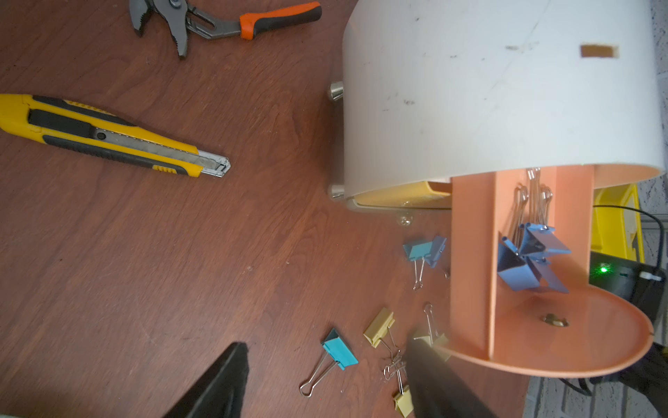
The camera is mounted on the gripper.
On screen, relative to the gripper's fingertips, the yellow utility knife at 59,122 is higher.
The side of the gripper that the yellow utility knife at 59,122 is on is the left.
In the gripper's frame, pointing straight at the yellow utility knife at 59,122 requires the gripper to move up.
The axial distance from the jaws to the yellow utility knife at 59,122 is 0.130 metres.
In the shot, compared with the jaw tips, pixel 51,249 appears higher.
